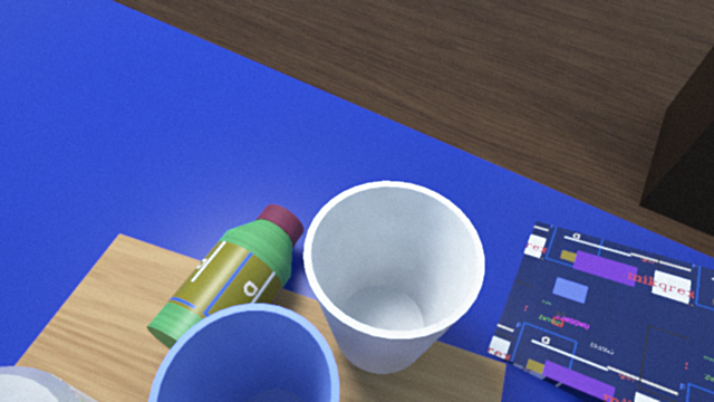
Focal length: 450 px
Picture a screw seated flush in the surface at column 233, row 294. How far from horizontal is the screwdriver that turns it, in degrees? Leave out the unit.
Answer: 59
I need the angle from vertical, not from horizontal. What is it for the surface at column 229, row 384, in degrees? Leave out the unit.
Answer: 7
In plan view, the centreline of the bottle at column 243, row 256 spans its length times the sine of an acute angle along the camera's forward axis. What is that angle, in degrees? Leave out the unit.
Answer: 62
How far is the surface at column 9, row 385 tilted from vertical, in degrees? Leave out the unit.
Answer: 90
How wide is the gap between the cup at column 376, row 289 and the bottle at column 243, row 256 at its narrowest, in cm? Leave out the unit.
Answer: 2.8
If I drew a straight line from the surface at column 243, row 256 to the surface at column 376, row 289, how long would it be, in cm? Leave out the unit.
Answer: 8.9
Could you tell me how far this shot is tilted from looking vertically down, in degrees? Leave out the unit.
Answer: 37
